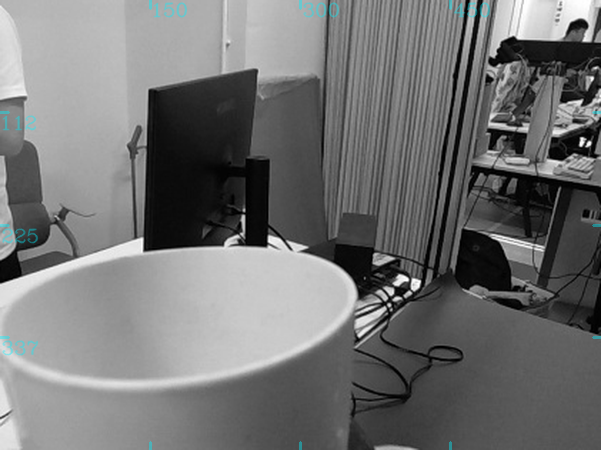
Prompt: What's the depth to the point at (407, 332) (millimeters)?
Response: 1082 millimeters.

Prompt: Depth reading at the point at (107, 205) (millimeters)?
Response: 2628 millimeters.

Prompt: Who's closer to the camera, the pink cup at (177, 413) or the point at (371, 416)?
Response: The pink cup at (177, 413).

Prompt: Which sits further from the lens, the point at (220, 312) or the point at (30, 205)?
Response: The point at (30, 205).

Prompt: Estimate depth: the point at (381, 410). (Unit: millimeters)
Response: 849 millimeters.

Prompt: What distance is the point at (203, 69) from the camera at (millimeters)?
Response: 2294 millimeters.

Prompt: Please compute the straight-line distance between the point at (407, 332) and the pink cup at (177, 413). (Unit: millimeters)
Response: 1040 millimeters.

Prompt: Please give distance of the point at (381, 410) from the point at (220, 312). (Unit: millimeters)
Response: 763 millimeters.

